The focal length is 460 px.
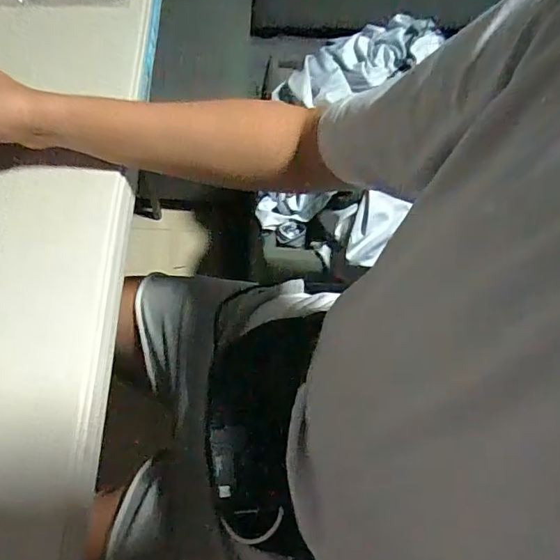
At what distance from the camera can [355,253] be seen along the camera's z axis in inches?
35.20

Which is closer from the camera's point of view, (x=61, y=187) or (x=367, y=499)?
(x=367, y=499)

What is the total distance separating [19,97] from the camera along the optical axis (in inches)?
15.67

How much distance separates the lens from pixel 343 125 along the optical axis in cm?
40.1

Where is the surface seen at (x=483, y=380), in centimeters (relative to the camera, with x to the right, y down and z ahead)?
(10.6, 5.6, 27.0)

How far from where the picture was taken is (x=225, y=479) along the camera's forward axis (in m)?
0.419

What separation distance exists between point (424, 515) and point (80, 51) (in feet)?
2.140

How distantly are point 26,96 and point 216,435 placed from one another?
0.363m

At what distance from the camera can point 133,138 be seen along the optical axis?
1.437ft

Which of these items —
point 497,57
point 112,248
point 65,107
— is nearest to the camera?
point 497,57

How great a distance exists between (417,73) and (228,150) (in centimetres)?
18.3

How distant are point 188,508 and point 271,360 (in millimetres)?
214

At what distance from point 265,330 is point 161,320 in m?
0.164

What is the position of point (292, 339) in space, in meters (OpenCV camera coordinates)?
(0.008, 0.069, 0.526)

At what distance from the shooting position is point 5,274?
1.399 feet

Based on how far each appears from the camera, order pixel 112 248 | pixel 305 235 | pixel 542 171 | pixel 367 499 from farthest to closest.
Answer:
pixel 305 235 → pixel 112 248 → pixel 367 499 → pixel 542 171

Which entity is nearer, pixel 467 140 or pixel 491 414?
pixel 491 414

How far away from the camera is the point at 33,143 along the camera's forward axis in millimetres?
419

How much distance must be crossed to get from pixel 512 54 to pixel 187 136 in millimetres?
271

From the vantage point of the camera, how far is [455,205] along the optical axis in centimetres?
30.4

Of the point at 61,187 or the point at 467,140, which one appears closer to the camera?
the point at 467,140

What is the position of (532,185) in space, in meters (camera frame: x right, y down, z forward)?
(0.121, -0.045, 0.261)

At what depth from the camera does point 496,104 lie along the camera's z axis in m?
0.284
